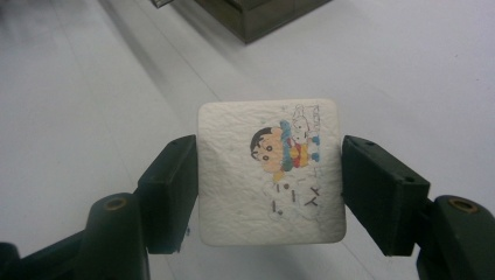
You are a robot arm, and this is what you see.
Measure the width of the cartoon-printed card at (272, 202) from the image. 5.1 centimeters
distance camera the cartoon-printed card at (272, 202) 9.1 centimeters
